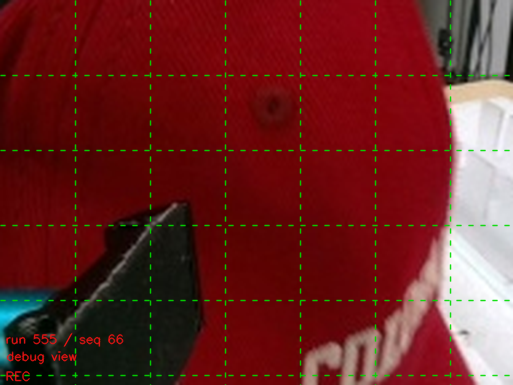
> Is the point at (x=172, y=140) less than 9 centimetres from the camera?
no
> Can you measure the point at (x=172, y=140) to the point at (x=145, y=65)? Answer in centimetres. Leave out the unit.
1.7
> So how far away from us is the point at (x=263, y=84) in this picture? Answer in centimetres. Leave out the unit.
13.1
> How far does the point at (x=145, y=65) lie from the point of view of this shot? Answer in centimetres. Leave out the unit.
12.8
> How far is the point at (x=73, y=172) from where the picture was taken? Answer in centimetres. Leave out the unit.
13.8
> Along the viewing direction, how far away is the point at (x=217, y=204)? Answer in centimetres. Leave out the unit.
13.8
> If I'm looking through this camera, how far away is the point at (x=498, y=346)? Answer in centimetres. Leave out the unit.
30.0
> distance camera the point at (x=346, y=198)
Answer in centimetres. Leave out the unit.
13.9
